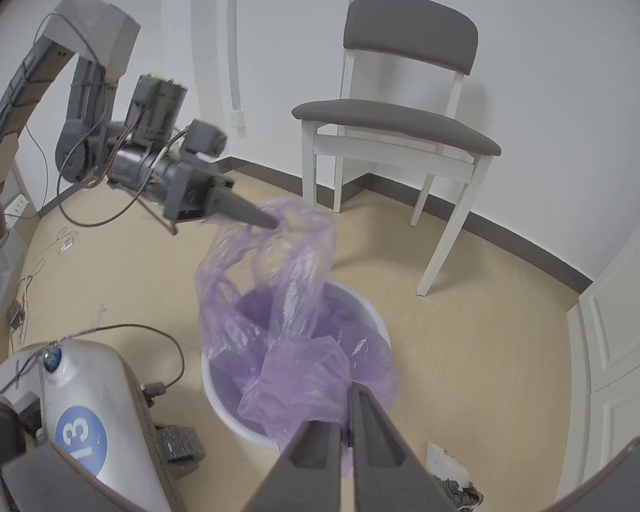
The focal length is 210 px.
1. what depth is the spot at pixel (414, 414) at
34.6 cm, roughly.
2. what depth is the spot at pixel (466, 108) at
59.7 cm, roughly.
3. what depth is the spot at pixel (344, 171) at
85.1 cm, roughly.
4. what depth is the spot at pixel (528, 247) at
66.2 cm, roughly.
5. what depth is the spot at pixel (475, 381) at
37.7 cm, roughly.
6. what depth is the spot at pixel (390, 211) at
92.3 cm, roughly.
